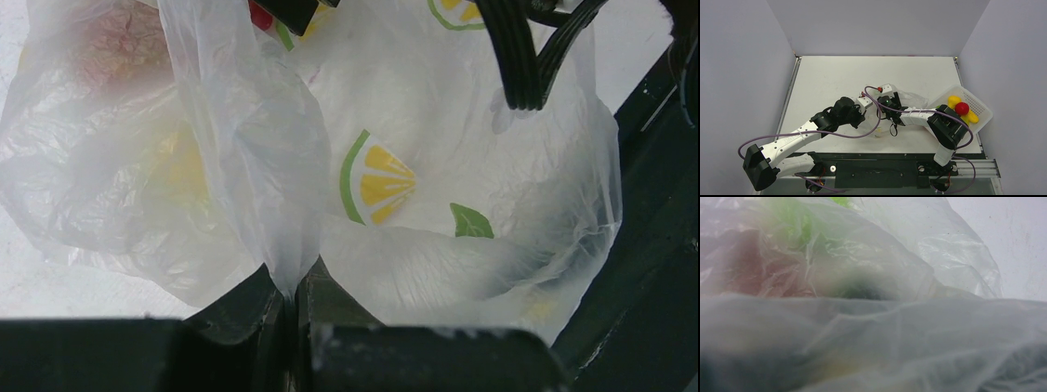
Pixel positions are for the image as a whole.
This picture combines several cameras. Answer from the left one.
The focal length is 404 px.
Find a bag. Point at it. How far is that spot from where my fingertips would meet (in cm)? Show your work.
Where the fingertips would meet: pixel (299, 250), depth ≈ 14.9 cm
Bag: pixel (442, 107), depth ≈ 28.9 cm
Forward = object depth - fingertip depth = 28.9 - 14.9 = 14.0 cm
Right of the fingertips ≈ 9.9 cm
Down from the fingertips ≈ -8.7 cm
Distance = sqrt(forward^2 + right^2 + down^2) = sqrt(14.0^2 + 9.9^2 + (-8.7)^2) = 19.2 cm
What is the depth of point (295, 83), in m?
0.282
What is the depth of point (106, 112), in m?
0.275
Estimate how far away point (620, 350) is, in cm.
29.7
